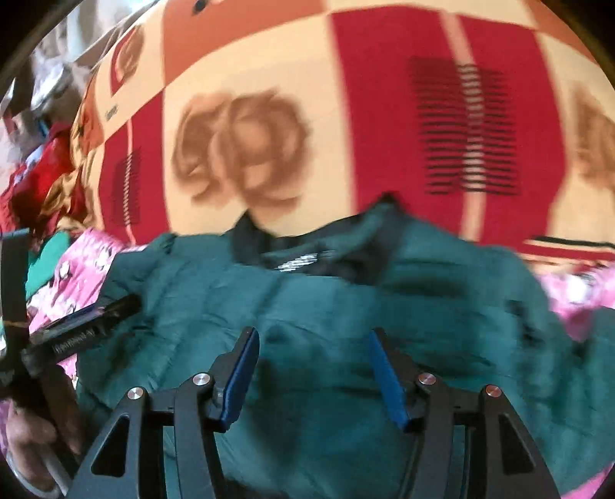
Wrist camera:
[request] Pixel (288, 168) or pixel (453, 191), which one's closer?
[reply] Pixel (453, 191)
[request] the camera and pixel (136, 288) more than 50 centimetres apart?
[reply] No
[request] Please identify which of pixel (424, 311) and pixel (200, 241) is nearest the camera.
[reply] Pixel (424, 311)
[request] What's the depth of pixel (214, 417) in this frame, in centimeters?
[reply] About 6.2 centimetres
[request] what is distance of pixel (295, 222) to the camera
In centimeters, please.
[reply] About 24.5 centimetres
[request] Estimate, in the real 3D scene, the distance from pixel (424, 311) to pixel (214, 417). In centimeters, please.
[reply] About 14.1 centimetres
